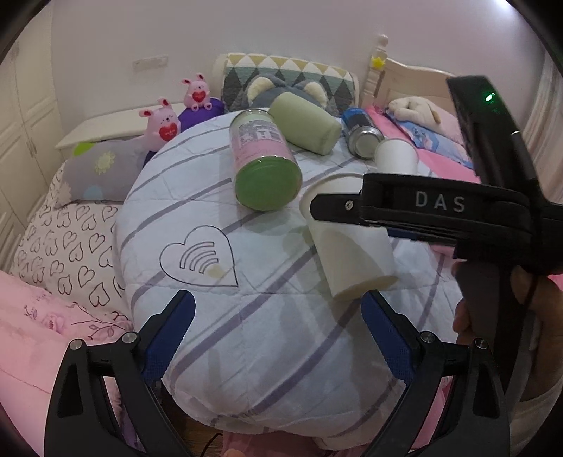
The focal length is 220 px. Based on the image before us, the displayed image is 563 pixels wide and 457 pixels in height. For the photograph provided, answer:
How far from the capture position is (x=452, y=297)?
17.1 centimetres

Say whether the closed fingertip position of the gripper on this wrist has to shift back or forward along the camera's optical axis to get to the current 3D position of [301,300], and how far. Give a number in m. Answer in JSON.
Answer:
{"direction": "forward", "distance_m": 0.028}

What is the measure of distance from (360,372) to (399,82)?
4.597ft

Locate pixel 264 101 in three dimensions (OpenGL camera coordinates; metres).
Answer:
(-0.049, 0.536, -0.779)

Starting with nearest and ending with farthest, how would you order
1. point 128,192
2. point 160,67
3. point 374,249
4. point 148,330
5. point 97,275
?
1. point 148,330
2. point 374,249
3. point 97,275
4. point 128,192
5. point 160,67

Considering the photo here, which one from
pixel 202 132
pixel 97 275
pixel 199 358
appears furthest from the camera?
pixel 97 275

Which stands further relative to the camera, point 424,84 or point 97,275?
point 424,84

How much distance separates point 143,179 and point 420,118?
49.08 inches

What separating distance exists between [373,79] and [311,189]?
1217mm

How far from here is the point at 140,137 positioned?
0.761 m

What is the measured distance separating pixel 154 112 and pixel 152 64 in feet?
2.759

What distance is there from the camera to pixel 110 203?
0.718 metres

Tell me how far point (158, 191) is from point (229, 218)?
92 millimetres

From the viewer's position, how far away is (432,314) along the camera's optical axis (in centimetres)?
15.9

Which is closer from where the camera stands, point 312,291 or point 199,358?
point 199,358

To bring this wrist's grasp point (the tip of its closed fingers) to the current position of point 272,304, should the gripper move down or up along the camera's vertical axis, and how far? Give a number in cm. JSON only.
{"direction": "down", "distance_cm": 1.9}

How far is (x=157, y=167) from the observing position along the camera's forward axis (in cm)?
24.1

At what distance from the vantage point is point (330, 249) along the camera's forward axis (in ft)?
0.508

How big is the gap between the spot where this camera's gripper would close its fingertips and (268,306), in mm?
30

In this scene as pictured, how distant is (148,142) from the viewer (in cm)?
47.4

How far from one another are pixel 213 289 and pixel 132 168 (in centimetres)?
80.6

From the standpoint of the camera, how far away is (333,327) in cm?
14.7

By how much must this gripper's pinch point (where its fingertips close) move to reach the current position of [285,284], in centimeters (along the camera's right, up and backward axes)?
(0.7, -0.7, -3.5)

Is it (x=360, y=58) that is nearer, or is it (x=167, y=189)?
(x=167, y=189)

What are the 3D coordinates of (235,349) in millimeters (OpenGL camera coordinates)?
(-27, -79, -128)

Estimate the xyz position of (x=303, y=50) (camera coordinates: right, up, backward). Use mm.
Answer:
(141, 939, -827)

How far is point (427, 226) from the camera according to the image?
0.224ft
